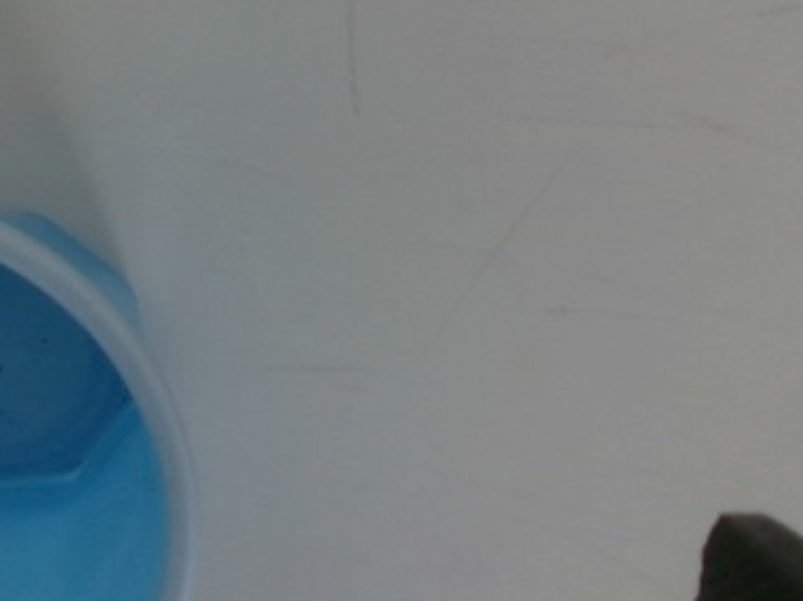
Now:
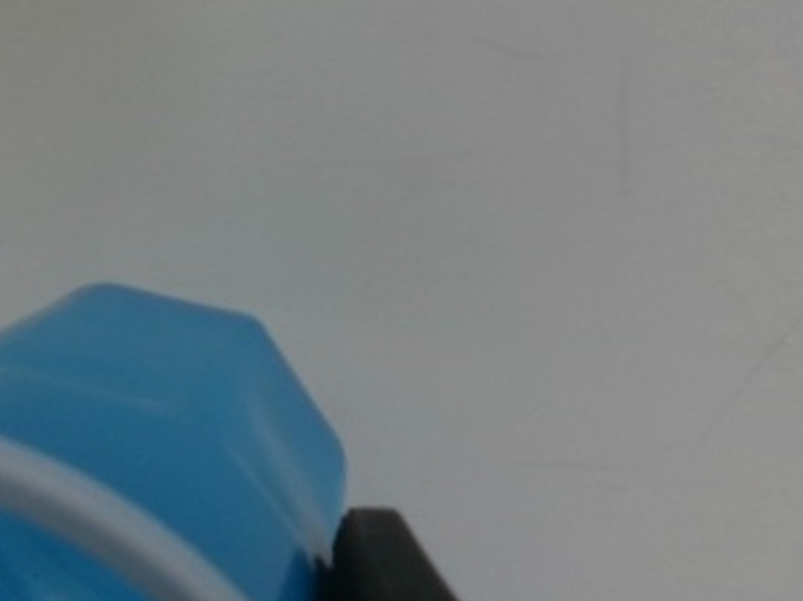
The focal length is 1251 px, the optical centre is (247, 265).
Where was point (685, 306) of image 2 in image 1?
[401, 219]
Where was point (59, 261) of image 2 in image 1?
out of view
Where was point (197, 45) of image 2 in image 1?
out of view
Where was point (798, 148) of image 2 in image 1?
[501, 62]
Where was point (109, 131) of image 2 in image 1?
out of view
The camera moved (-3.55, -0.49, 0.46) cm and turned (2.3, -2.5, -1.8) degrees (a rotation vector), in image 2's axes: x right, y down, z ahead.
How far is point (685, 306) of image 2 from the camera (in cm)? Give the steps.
In image 1: (401, 219)
Lens distortion: small
Corrected for the turn = (401, 219) rotated by (-2.3, 2.5, 1.8) degrees = (457, 275)
Parallax in x = 457 - 685 = -228 px
Pixels from centre = 457 - 247 = 210 px
Depth = (focal length · move right - pixels from centre · move ahead) / parallax = (1251 · (-3.55) - 210 · 0.46) / (-228) = (-4441.05 - 96.6) / (-228) = -4537.65 / (-228) = 19.9 cm
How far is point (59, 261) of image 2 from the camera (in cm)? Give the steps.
In image 1: out of view, so can't triangulate
Estimated depth ≈ 19.9 cm
